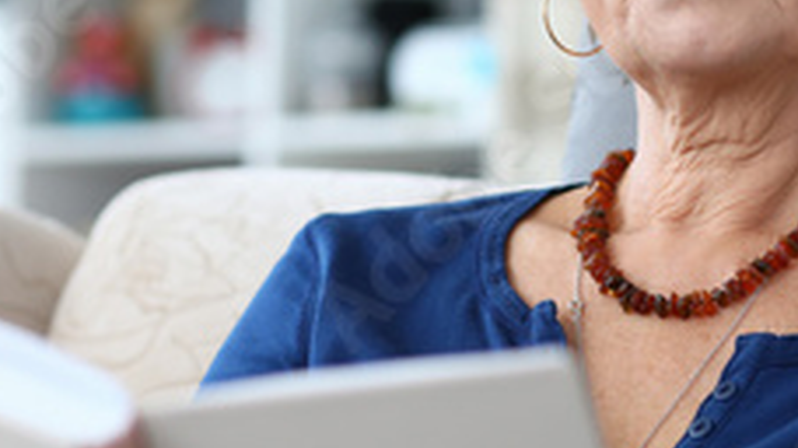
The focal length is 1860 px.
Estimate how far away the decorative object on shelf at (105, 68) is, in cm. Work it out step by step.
Endpoints: (101, 14), (100, 121)
Actual span ≈ 19.9 cm
Apparent span = √((101 − 100)² + (121 − 14)²) = 107 px
Distance = focal length × actual span / apparent span = 1860 × 19.9 / 107 = 345.9 cm
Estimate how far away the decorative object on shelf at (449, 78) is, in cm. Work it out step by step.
Endpoints: (387, 72), (496, 72)
Actual span ≈ 18.6 cm
Apparent span = 496 − 387 = 109 px
Distance = focal length × actual span / apparent span = 1860 × 18.6 / 109 = 317.4 cm
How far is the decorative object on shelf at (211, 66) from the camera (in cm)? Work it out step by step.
Endpoints: (205, 25), (205, 117)
Actual span ≈ 16.6 cm
Apparent span = 117 − 25 = 92 px
Distance = focal length × actual span / apparent span = 1860 × 16.6 / 92 = 335.6 cm
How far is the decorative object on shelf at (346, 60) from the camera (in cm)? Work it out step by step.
Endpoints: (340, 21), (340, 111)
Actual span ≈ 15.7 cm
Apparent span = 111 − 21 = 90 px
Distance = focal length × actual span / apparent span = 1860 × 15.7 / 90 = 324.5 cm
